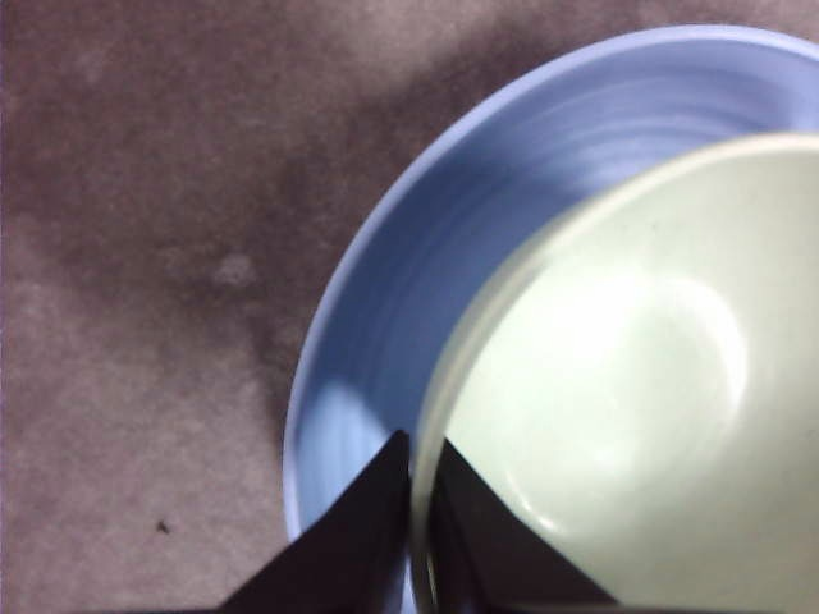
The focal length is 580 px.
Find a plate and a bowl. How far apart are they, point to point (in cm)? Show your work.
Plate: at (384, 307), depth: about 15.0 cm
Bowl: at (627, 383), depth: about 16.3 cm
Offset in the image plane: about 7.0 cm
Depth offset = 16.3 - 15.0 = 1.3 cm
Distance = sqrt(offset in the image plane^2 + depth offset^2) = sqrt(7.0^2 + 1.3^2) = 7.1 cm
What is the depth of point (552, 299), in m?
0.147
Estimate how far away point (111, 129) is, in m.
0.132
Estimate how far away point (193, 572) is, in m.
0.156
